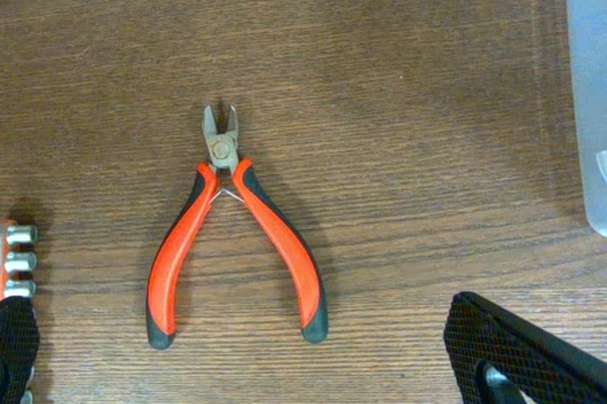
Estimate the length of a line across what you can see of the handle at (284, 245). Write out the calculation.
True span ≈ 8.0 cm
Edge pixels: (246, 160), (325, 335)
Span in the image = √((325 - 246)² + (335 - 160)²) = 192 px
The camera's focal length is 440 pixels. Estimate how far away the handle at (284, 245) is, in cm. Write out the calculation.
Depth = focal length × true span / span in the image = 440 × 8.0 / 192 = 18.3 cm
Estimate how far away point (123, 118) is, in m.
0.21
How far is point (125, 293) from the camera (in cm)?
20.0
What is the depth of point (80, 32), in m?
0.22
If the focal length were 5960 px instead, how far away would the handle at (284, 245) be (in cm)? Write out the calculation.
Depth = focal length × true span / span in the image = 5960 × 8.0 / 192 = 248.3 cm
